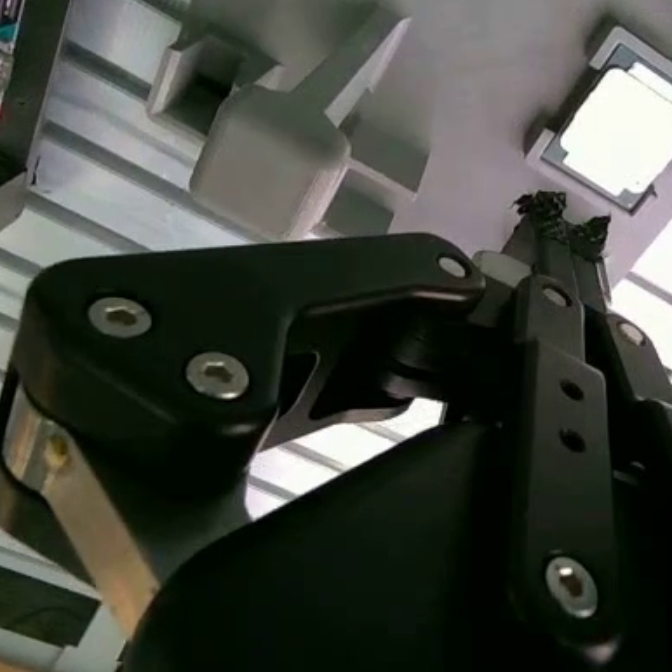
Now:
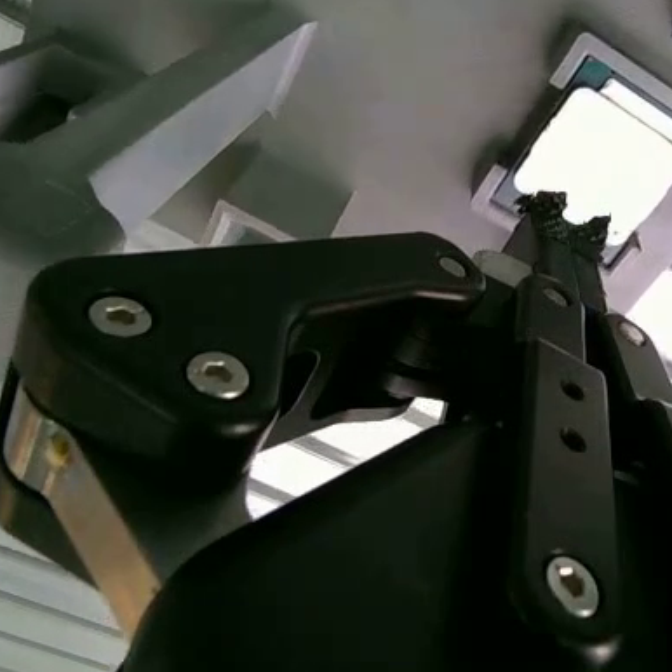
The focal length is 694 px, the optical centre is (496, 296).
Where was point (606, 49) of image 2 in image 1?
[633, 39]
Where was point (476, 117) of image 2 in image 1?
[530, 92]
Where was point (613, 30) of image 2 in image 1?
[638, 25]
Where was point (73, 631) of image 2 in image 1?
hidden
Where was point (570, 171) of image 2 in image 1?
[602, 136]
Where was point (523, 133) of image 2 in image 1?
[567, 104]
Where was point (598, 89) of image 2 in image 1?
[626, 70]
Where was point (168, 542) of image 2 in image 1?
on the gripper
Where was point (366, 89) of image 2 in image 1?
[445, 70]
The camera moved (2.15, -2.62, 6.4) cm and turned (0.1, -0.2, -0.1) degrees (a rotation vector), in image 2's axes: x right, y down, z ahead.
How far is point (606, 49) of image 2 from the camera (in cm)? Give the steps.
Match in image 1: (633, 39)
Lens distortion: small
Without the rotation = (633, 39) rotated by (-0.1, 0.2, 0.1) degrees = (636, 40)
Parallax in x = 636 - 606 = 30 px
Pixels from centre = 636 - 496 = 140 px
Depth = (focal length * move right - pixels from centre * move ahead) / parallax = (694 * 2.15 - 140 * 6.4) / 30 = (1492.1 - 896) / 30 = 596.1 / 30 = 19.9 cm
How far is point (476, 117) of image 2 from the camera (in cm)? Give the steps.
Match in image 1: (530, 92)
Lens distortion: small
Without the rotation = (530, 92) rotated by (-0.1, 0.2, 0.1) degrees = (533, 93)
Parallax in x = 533 - 476 = 57 px
Pixels from centre = 533 - 496 = 37 px
Depth = (focal length * move right - pixels from centre * move ahead) / parallax = (694 * 2.15 - 37 * 6.4) / 57 = (1492.1 - 236.8) / 57 = 1255.3 / 57 = 22.0 cm
